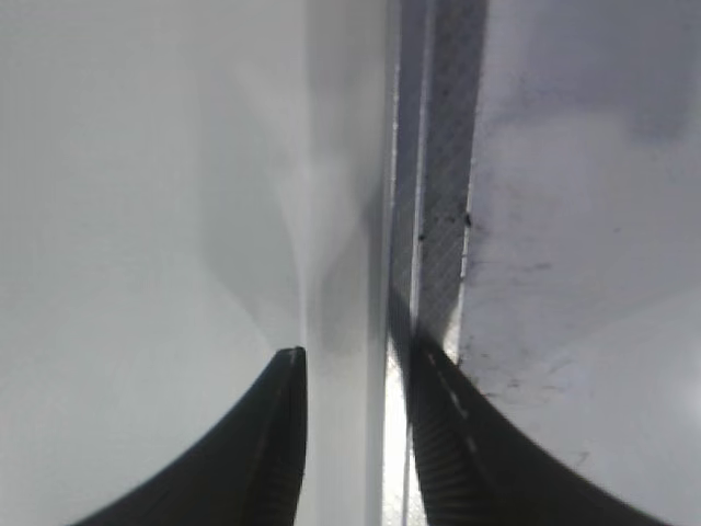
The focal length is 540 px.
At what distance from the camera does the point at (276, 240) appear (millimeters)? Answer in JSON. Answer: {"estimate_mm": 110}
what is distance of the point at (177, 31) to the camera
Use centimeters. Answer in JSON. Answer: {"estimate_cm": 9.7}
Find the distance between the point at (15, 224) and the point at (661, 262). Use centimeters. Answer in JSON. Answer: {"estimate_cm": 13.1}
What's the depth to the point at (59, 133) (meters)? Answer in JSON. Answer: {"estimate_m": 0.103}
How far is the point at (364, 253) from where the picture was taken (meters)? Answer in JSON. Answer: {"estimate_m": 0.110}
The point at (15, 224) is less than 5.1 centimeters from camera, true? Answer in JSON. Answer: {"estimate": false}
